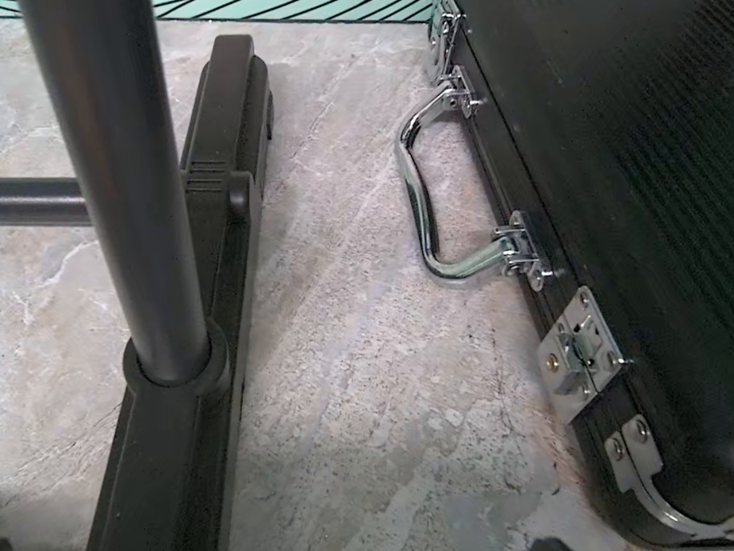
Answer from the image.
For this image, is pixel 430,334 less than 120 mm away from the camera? No
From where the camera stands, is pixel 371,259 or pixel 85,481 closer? Pixel 85,481 is the nearer one.
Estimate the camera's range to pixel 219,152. It's 240 mm away.
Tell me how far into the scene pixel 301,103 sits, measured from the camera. Estimated at 332 mm.
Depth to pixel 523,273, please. Its depth is about 233 mm.
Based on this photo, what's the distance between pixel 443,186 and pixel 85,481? 214 mm or so.
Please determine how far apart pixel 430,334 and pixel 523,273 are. Close to 43 mm.
